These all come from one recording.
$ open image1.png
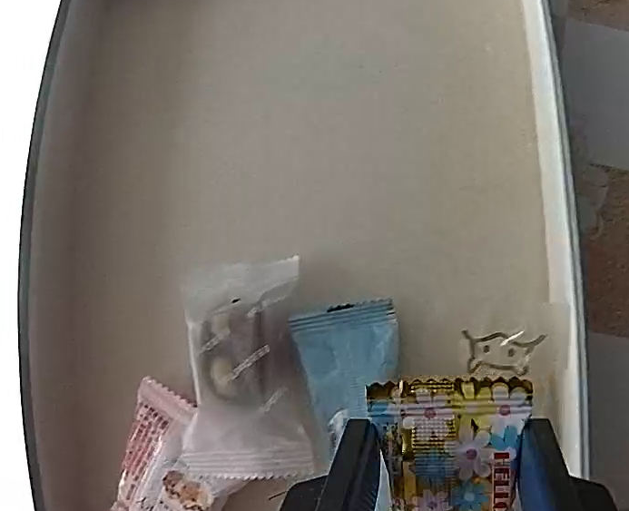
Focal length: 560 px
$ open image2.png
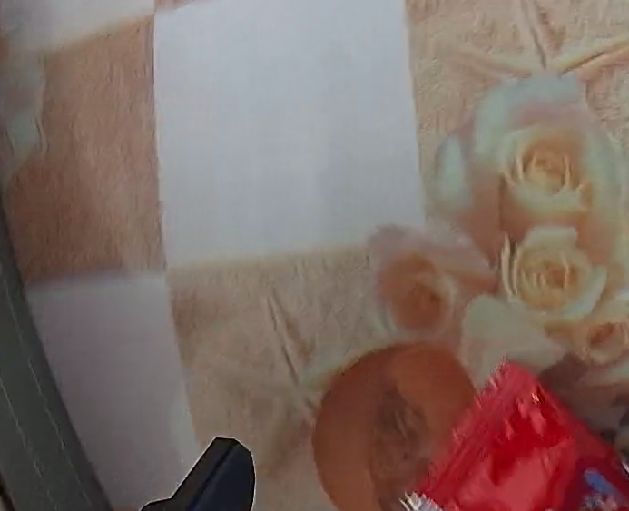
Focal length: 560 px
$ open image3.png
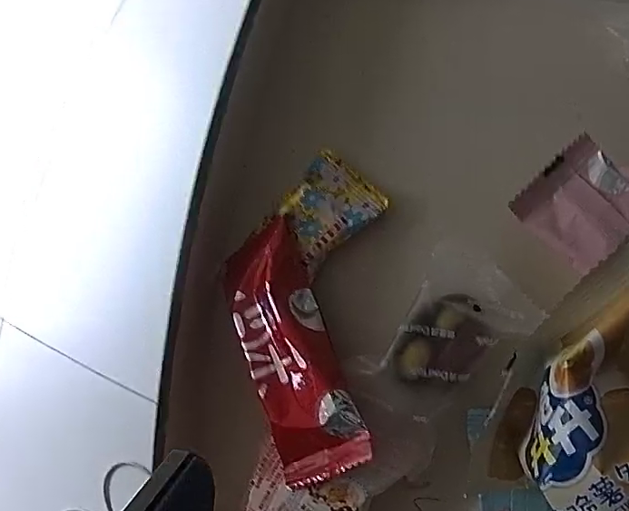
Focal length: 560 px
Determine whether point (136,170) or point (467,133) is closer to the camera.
Looks like point (467,133).
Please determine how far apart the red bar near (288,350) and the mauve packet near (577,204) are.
The distance is about 10.8 cm.
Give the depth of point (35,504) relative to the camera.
About 89.1 cm.
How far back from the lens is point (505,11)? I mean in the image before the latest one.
About 11.2 cm from the camera.
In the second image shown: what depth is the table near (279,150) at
Depth: 12.6 cm.
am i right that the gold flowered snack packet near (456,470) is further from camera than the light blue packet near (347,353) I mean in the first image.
No.
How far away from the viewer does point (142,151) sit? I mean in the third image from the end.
The depth is 23.3 cm.
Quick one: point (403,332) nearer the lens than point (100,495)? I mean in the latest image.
Yes.
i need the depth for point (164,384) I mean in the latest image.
Point (164,384) sits about 19.3 cm away.
